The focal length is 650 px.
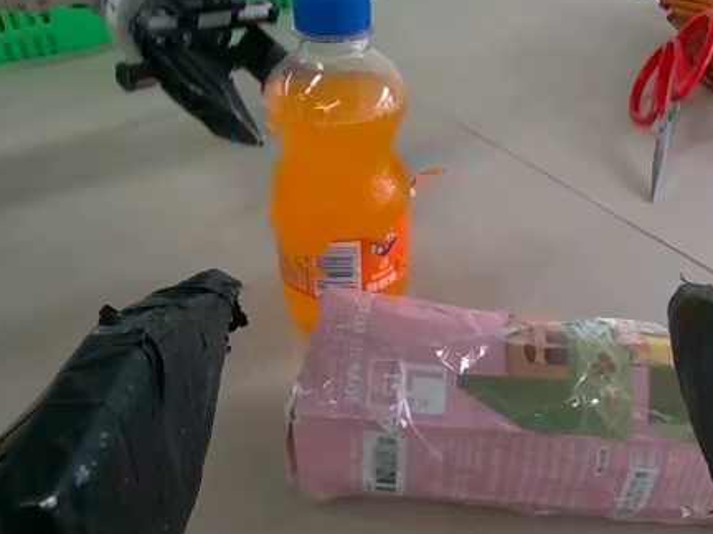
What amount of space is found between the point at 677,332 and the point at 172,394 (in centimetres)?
7.3

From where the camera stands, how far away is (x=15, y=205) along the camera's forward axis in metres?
0.399

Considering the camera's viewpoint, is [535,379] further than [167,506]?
Yes

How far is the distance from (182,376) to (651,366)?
0.176 metres

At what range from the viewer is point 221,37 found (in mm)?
327

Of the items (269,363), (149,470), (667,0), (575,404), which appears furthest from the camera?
(667,0)

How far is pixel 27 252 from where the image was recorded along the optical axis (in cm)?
36.3

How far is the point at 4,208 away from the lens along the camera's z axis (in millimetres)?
396

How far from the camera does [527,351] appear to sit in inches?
8.56

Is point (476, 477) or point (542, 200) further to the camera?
point (542, 200)

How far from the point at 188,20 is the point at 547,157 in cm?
24.7

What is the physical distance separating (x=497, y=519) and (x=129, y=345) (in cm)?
19.9

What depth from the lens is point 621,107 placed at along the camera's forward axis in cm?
49.1

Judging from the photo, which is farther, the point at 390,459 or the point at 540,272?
the point at 540,272

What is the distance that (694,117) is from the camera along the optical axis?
1.565 ft

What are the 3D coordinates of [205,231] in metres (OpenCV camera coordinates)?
(-0.086, -0.021, 0.375)

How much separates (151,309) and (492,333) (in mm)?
158

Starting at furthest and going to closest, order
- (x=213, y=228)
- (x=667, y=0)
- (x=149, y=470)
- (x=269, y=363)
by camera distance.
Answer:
(x=667, y=0) > (x=213, y=228) > (x=269, y=363) > (x=149, y=470)

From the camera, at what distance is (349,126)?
238 mm

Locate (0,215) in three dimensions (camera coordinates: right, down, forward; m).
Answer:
(-0.212, -0.031, 0.392)

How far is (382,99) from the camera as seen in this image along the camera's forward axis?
0.241 metres

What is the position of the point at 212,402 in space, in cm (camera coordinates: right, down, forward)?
(-2.1, 1.9, 9.4)

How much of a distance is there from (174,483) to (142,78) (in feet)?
0.967
